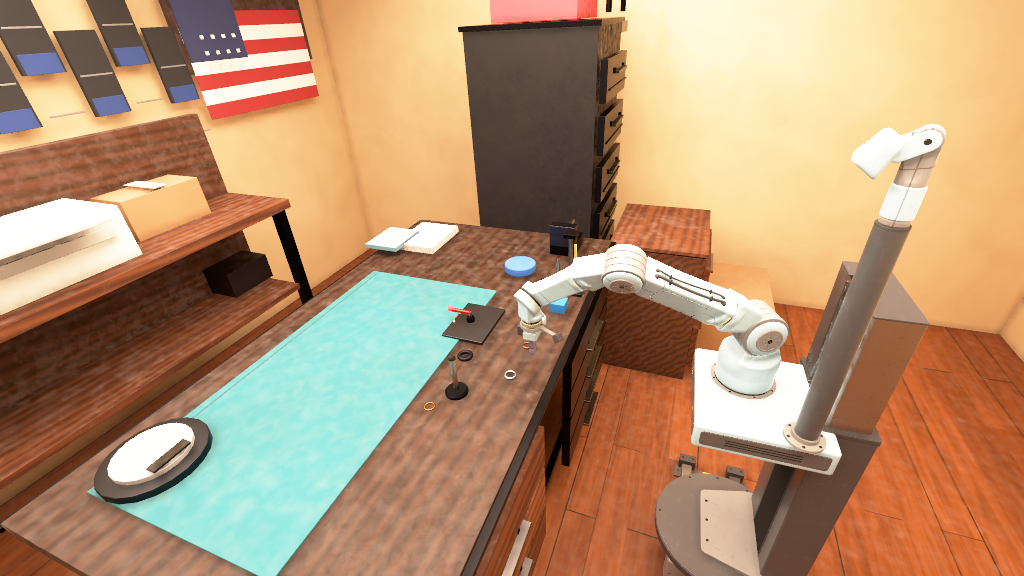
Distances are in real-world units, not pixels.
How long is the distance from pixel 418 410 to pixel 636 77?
97.41 inches

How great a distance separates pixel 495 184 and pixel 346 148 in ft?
6.112

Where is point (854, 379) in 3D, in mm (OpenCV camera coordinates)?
(776, 207, 1017)

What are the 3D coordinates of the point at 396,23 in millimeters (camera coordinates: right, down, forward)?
(-820, -1878, 3187)

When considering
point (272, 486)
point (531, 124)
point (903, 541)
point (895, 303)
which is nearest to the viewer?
point (895, 303)

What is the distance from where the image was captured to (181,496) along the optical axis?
1.107 m

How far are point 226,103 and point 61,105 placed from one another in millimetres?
777

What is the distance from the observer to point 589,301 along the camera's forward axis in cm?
180.1

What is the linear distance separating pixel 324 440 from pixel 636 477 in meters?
1.433

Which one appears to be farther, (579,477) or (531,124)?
(531,124)

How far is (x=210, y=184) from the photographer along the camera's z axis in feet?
7.686

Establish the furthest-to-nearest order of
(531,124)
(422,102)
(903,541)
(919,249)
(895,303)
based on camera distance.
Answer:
(422,102)
(919,249)
(531,124)
(903,541)
(895,303)

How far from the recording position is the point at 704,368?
129.8 centimetres

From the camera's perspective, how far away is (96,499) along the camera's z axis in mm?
1122

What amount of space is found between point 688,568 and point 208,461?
58.64 inches

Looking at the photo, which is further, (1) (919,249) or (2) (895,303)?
(1) (919,249)

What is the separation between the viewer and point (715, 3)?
8.154 feet

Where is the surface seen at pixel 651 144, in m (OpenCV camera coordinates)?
(0.923, -0.950, 2.971)

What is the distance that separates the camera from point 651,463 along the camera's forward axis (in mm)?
2115

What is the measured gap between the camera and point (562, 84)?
7.341ft

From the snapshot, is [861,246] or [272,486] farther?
[861,246]

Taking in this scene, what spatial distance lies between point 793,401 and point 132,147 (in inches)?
106.98

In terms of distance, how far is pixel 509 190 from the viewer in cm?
263.6
